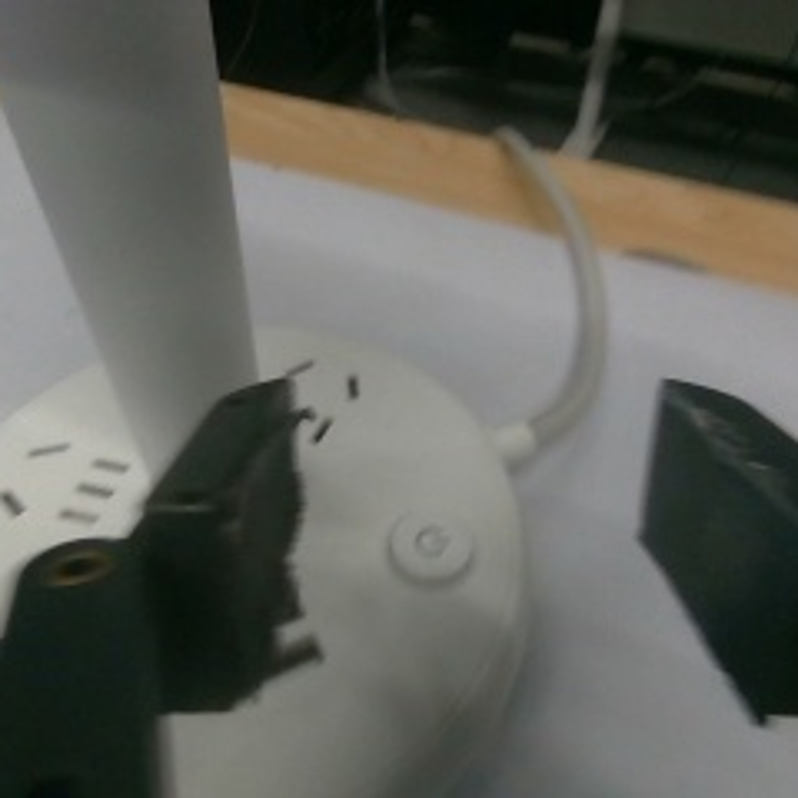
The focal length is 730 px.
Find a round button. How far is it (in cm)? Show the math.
Position in the image: (430, 543)
Edge pixels: (390, 548), (473, 548)
Apparent size = 473 - 390 = 83 px
Real size ≈ 1.5 cm
Depth = focal length * real size / apparent size = 730 * 1.5 / 83 = 13.2 cm
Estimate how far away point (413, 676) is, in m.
0.120
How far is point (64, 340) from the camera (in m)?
0.216
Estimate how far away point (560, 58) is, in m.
2.055
